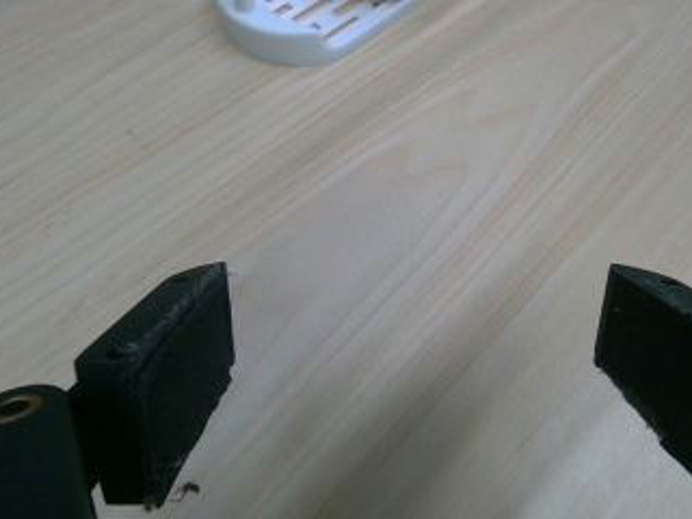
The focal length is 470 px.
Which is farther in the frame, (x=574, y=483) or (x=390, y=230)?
(x=390, y=230)

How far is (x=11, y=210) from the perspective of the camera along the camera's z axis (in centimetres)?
16.6

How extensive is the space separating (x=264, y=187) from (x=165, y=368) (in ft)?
0.339

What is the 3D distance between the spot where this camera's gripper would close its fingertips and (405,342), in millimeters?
34

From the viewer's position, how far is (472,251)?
154 millimetres

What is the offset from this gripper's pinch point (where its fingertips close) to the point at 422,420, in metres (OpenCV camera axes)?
(0.005, 0.038, 0.019)

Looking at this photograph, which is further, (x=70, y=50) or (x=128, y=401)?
(x=70, y=50)

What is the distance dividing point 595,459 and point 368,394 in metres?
0.065

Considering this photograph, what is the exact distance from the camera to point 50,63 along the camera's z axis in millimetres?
196

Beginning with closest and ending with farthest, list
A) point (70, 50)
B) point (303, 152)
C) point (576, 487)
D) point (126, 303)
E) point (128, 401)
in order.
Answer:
point (128, 401)
point (576, 487)
point (126, 303)
point (303, 152)
point (70, 50)

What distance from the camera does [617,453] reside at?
126 millimetres

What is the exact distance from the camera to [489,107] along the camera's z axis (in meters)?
0.182

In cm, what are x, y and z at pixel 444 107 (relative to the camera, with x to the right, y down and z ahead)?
(3.9, -6.0, 18.2)

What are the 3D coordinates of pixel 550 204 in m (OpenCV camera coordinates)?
(0.072, -0.019, 0.161)

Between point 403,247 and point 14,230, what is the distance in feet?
0.427

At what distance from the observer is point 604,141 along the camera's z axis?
173 mm

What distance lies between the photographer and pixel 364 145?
17.4 centimetres

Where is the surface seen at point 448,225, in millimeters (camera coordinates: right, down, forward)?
(35, -11, 158)

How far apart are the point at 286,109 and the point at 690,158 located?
0.155 m

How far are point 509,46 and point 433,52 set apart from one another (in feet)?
0.110

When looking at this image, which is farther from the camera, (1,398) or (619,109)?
(619,109)

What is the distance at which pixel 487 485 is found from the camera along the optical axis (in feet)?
0.406

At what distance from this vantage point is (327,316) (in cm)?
14.6

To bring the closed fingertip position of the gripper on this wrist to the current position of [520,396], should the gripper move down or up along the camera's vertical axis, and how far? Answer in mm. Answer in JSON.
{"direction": "down", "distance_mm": 32}

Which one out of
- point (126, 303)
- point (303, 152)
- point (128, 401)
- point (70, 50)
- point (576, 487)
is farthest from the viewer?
point (70, 50)

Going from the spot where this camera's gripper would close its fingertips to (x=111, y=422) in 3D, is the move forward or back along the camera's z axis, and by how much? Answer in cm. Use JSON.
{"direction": "back", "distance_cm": 4.5}

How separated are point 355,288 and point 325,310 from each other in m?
0.012
